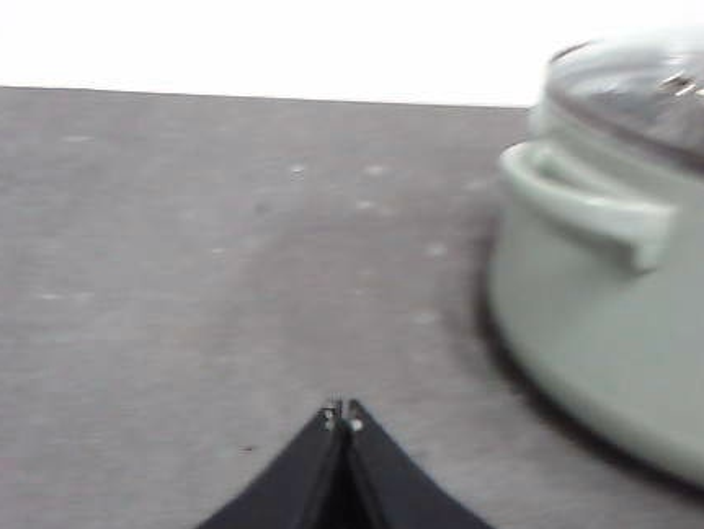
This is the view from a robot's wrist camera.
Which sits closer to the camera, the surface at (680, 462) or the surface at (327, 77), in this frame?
In the depth comparison of the surface at (680, 462) and the surface at (327, 77), the closer one is the surface at (680, 462).

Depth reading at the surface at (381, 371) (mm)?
From the lens, the surface at (381, 371) is about 367 mm away.

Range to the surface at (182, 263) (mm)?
Looking through the camera, the surface at (182, 263) is about 448 mm away.

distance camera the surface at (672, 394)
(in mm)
The surface at (672, 394) sits 275 mm from the camera.

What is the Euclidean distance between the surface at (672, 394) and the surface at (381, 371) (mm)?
Measured in 3D, the distance from the surface at (672, 394) to the surface at (381, 371) is 138 mm.

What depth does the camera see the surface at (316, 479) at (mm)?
Measured from the camera, the surface at (316, 479) is 99 mm away.

